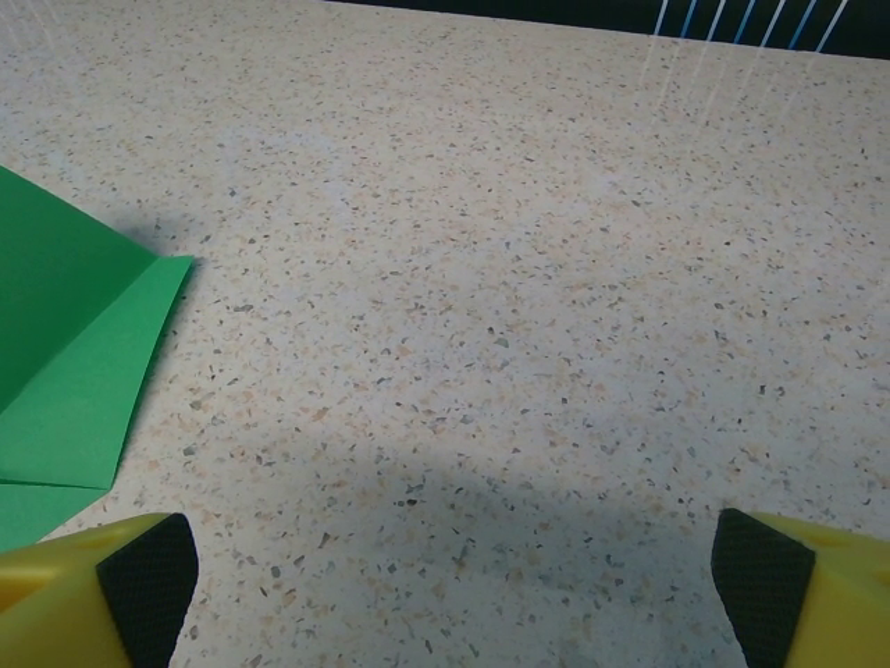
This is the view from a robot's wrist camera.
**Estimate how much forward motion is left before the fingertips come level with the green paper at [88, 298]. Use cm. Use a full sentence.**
The approach-axis offset between the TCP and the green paper at [88, 298] is 11.8 cm.

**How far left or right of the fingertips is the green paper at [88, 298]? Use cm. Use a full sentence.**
The off-center distance of the green paper at [88, 298] from the gripper centerline is 13.6 cm left.

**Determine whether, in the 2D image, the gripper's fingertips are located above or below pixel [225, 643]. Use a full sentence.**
The gripper's fingertips appear above pixel [225, 643] in the 2D image.

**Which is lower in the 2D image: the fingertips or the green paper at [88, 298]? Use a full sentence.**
The fingertips are lower in the 2D image.

